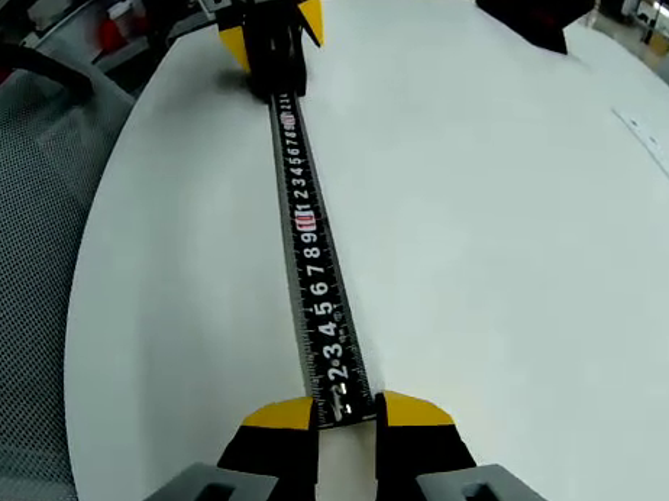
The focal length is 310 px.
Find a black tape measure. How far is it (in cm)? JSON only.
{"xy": [330, 352], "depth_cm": 12.5}
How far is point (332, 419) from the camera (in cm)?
10.5
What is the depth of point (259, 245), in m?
0.17
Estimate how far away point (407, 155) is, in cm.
19.7
